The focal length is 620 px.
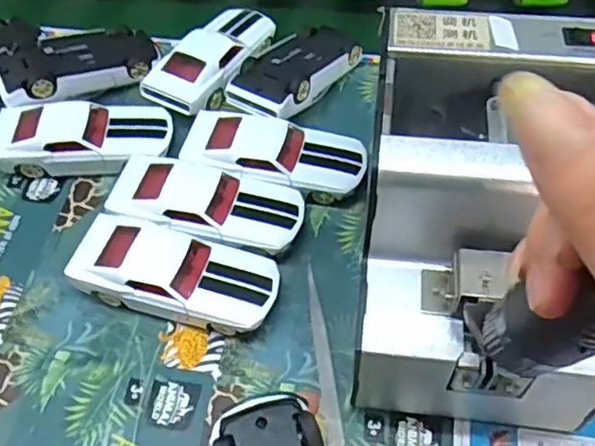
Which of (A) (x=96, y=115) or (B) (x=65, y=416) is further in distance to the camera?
(A) (x=96, y=115)

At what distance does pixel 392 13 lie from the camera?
0.334m

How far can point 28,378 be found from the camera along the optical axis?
378 mm

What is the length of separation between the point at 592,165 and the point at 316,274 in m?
0.289

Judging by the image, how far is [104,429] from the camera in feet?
1.170

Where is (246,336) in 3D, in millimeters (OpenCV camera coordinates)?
(-31, 70, 387)

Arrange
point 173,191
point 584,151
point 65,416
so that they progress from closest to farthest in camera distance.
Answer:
point 584,151
point 65,416
point 173,191

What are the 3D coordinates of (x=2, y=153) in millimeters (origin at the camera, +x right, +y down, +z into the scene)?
(-210, -49, 447)

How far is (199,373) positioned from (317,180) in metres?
0.153

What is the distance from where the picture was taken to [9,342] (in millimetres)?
390

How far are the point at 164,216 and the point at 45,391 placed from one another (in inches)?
5.01

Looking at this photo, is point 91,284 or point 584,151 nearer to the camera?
point 584,151

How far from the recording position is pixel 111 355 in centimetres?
38.3

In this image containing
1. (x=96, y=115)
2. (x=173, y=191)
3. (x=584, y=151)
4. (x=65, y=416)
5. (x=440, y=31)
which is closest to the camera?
(x=584, y=151)

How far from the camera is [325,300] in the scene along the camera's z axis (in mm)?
400

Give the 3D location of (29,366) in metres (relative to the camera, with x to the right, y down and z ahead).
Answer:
(-0.164, 0.088, 0.382)

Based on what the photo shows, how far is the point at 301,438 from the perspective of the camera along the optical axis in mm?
295

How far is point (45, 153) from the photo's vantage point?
0.446 meters

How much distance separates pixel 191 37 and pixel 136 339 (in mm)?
247

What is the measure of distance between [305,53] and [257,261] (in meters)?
0.185

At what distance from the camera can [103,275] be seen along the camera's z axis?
0.386 meters

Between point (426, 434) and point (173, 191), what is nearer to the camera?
point (426, 434)

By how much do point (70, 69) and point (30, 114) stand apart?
0.050 metres
